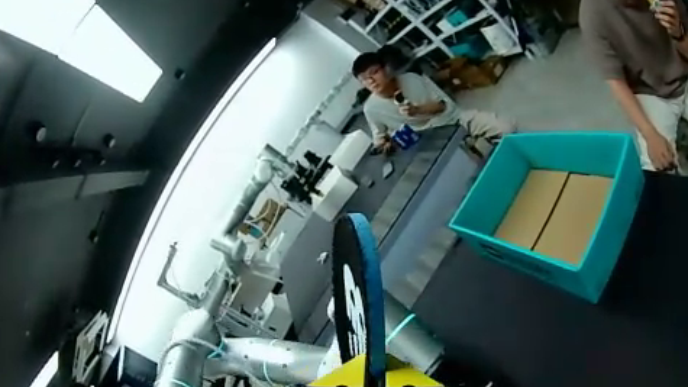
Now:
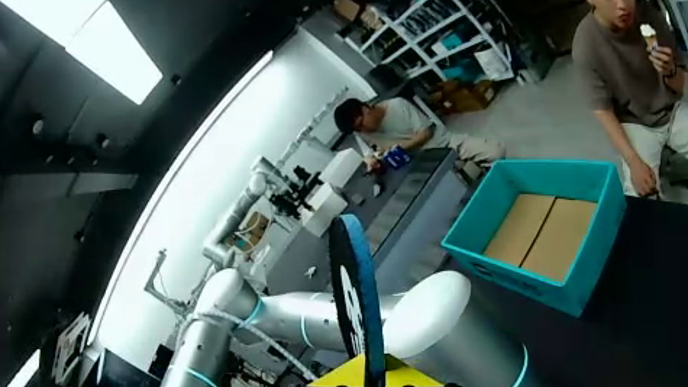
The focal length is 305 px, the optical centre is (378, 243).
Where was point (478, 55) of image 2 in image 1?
[485, 31]
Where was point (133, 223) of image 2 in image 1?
[147, 219]
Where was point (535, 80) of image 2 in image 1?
[544, 54]
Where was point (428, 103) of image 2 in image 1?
[436, 81]
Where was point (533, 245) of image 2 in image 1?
[546, 226]
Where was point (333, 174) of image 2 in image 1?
[342, 158]
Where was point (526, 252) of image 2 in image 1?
[538, 234]
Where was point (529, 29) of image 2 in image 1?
[534, 3]
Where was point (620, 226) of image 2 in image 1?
[639, 204]
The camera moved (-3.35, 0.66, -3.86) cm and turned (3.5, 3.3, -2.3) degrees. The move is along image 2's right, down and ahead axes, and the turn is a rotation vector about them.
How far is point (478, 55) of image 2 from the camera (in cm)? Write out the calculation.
In image 1: (485, 31)
Lens distortion: too large to triangulate
Estimated depth ≈ 287.8 cm
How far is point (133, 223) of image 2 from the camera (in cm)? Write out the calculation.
In image 1: (147, 219)
Lens distortion: too large to triangulate
Estimated depth ≈ 363.7 cm
